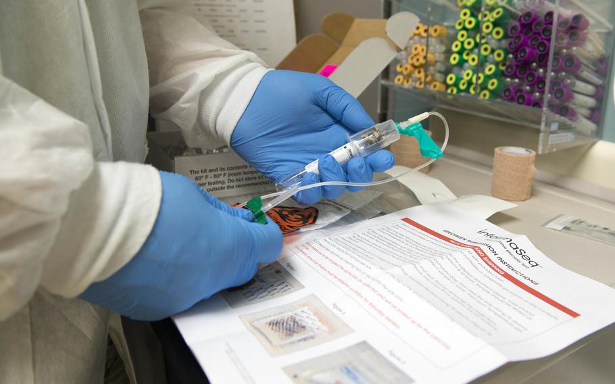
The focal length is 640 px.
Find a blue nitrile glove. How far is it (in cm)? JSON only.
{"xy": [188, 254], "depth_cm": 44.3}
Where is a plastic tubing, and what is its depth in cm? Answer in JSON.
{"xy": [299, 188], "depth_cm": 55.9}
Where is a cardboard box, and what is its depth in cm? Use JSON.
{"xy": [352, 49], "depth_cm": 74.6}
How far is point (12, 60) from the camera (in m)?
0.467
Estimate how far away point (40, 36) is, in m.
0.484
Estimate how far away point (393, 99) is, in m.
0.854
